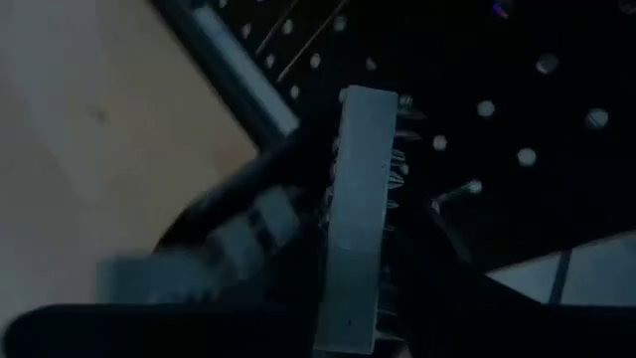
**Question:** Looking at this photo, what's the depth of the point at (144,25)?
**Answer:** approx. 27.3 cm

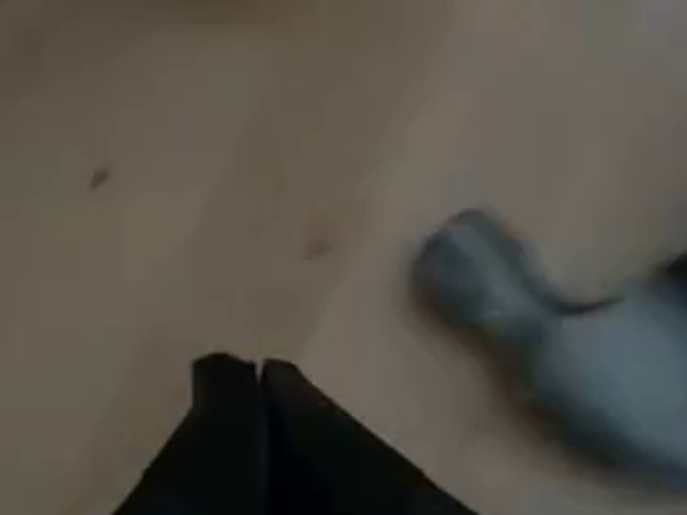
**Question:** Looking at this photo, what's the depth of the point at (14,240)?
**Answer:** approx. 24.7 cm

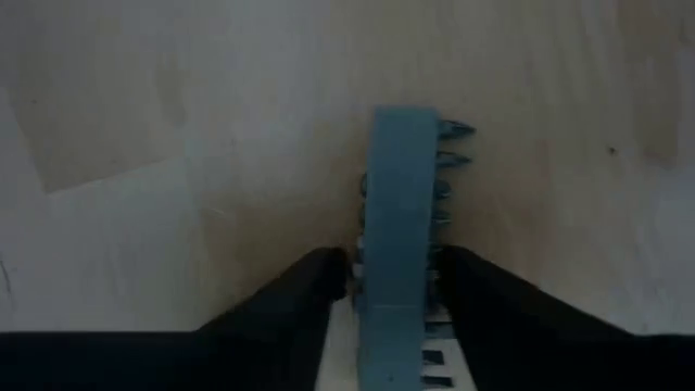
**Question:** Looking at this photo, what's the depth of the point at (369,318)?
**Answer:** approx. 8.8 cm

